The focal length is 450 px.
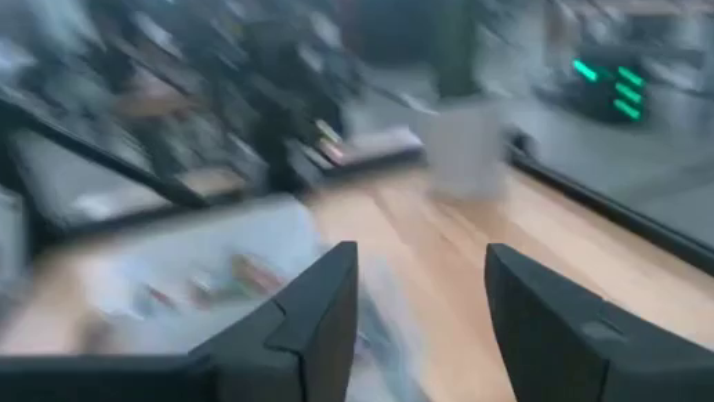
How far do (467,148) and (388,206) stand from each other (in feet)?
0.489

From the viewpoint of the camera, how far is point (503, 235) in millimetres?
548

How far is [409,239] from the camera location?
57.7 centimetres

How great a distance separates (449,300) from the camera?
0.453 m

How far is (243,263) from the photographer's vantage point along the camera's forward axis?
52.9cm

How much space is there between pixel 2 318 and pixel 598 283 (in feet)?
2.283

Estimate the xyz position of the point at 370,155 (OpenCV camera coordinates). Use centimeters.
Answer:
(2.8, -8.9, 86.0)

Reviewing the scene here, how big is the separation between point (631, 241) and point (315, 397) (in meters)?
0.532

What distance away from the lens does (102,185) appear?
0.737 metres

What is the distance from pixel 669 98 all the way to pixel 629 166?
126.6cm

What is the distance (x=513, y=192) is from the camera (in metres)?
0.651

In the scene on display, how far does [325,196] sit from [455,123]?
0.261m

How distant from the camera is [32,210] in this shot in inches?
26.55

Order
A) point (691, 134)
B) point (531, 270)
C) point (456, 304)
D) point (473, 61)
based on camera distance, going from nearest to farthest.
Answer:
point (531, 270)
point (456, 304)
point (473, 61)
point (691, 134)

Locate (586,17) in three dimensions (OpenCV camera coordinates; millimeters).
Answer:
(2193, -1756, 4023)

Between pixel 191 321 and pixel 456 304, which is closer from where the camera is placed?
pixel 191 321

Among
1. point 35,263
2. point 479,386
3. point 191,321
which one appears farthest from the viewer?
point 35,263

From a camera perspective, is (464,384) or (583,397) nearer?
(583,397)

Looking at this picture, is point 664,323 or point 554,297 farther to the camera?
point 664,323

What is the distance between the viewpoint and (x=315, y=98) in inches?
23.20

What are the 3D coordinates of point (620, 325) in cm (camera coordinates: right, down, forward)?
(3.9, 1.8, 6.3)

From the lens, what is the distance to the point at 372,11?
17.627 ft

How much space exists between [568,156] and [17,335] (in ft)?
10.763
